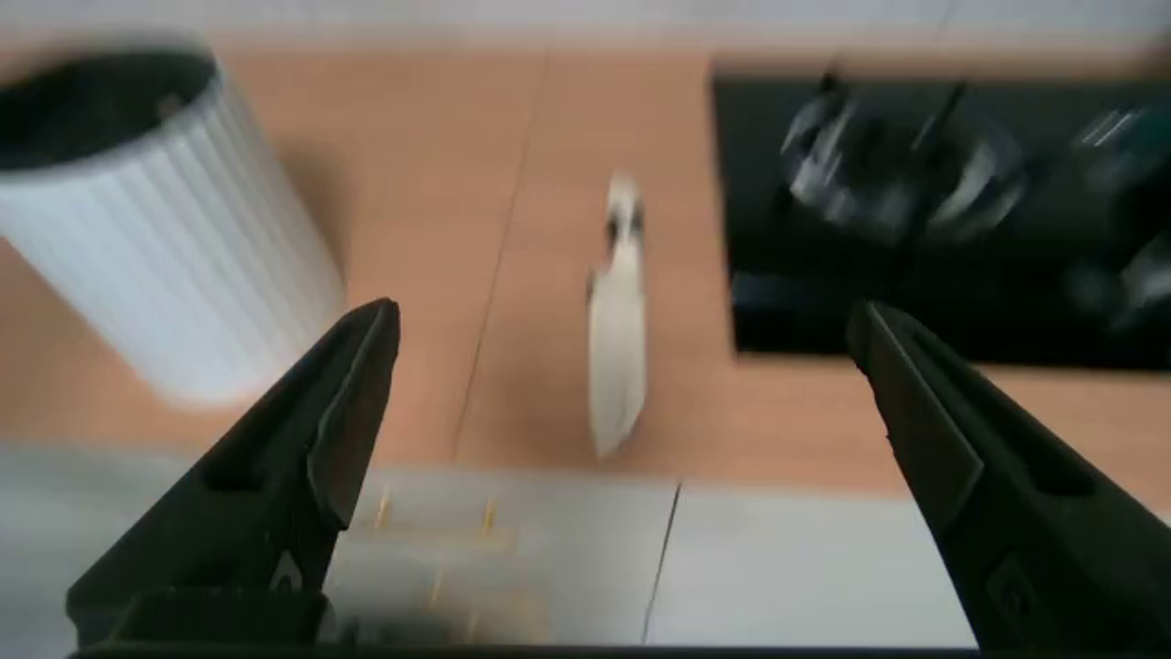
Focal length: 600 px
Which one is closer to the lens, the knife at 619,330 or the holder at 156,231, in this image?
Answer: The holder.
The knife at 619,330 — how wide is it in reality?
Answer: Around 0.044 metres.
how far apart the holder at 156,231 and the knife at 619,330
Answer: Around 0.303 metres.
